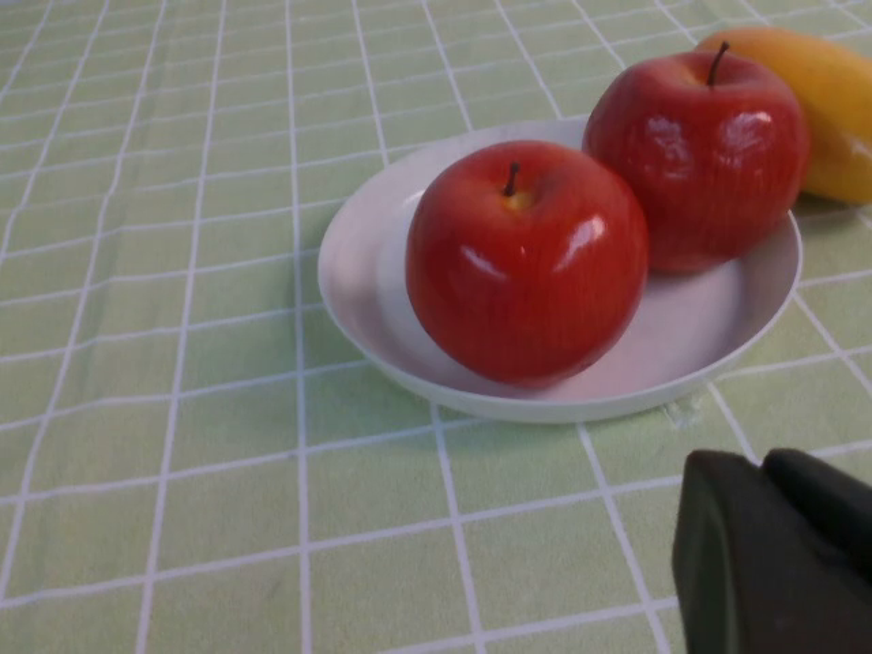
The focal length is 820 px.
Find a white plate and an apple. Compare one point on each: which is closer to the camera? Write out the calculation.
White plate: pixel (695, 326), depth ≈ 30.9 cm
Apple: pixel (527, 241), depth ≈ 24.5 cm
Depths: 24.5 < 30.9
Closer to the camera: apple
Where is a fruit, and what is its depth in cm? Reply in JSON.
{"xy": [827, 75], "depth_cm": 33.5}
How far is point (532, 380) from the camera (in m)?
0.27
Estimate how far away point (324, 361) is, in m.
0.32
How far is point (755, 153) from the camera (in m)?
0.28
